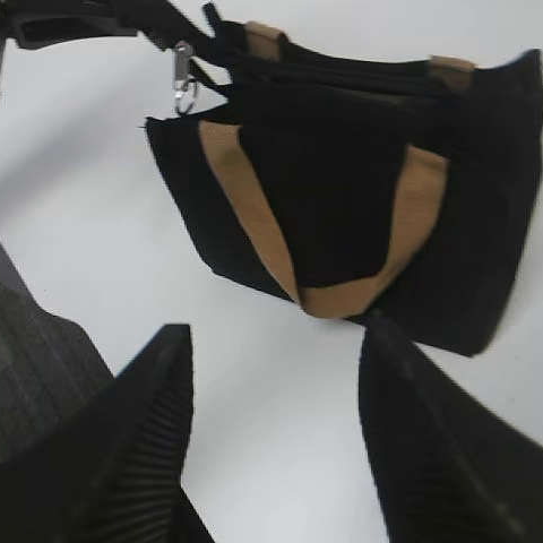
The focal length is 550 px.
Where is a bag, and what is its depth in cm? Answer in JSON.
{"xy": [348, 187], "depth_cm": 34.7}
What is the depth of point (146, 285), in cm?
52.8
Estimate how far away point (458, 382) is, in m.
0.43
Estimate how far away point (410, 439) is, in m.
0.09
